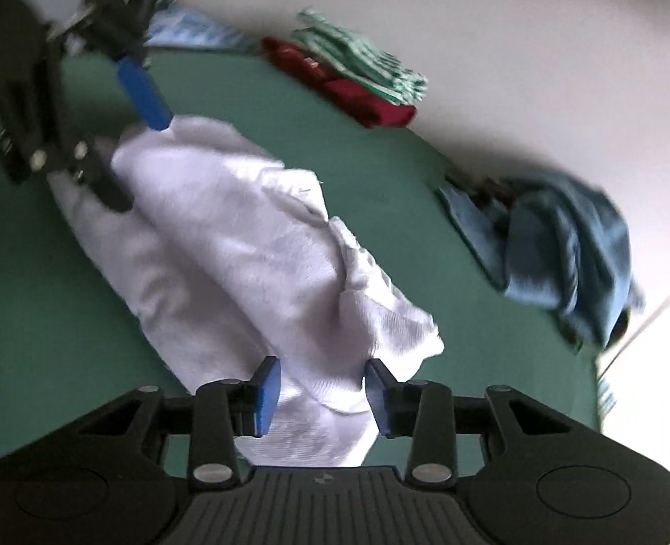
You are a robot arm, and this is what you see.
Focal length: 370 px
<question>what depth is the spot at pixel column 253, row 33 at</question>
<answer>31 in</answer>
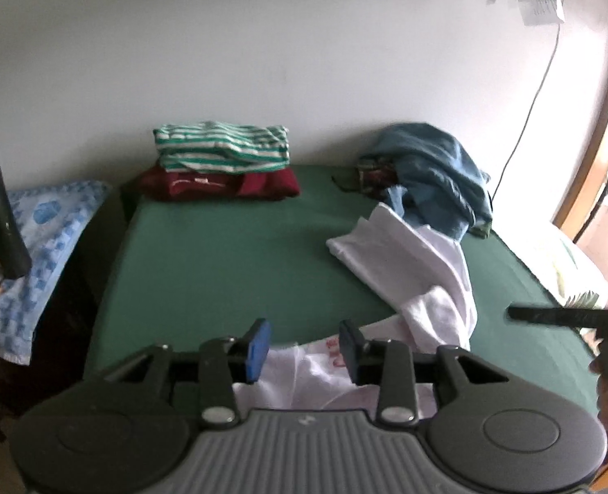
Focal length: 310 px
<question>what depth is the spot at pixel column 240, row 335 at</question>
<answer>13 in</answer>
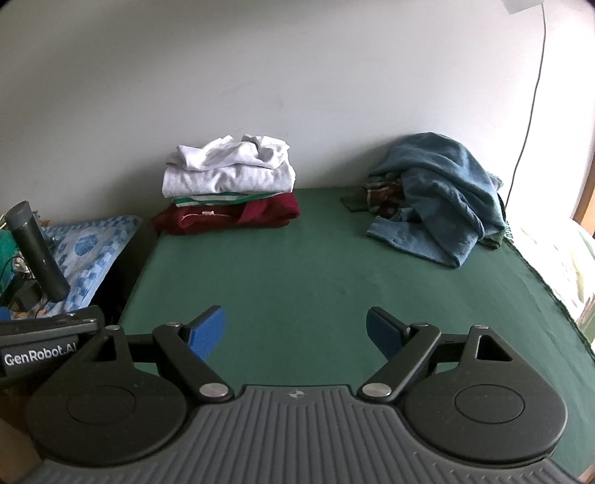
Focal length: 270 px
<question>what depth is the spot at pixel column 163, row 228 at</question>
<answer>20 in</answer>
